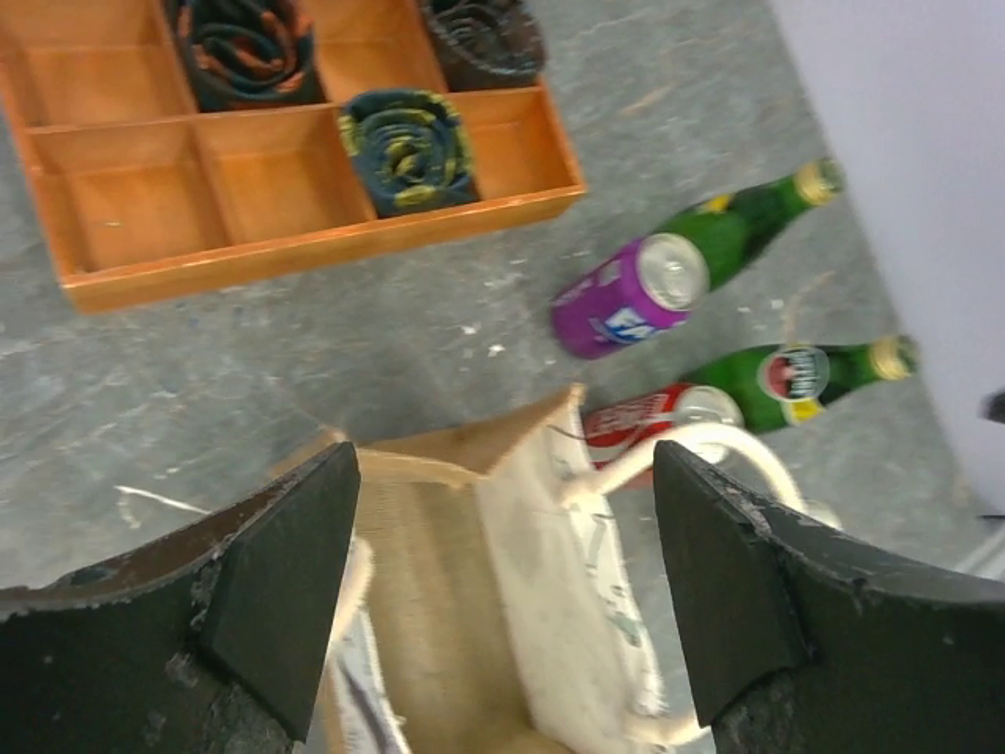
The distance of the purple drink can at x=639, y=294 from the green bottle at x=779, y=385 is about 12.5 cm.
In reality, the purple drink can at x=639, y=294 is 6.0 cm wide.
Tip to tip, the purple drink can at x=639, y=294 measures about 12.0 cm.
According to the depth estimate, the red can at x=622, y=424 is 42.1 cm from the camera.
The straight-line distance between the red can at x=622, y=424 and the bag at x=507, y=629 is 16.0 cm.
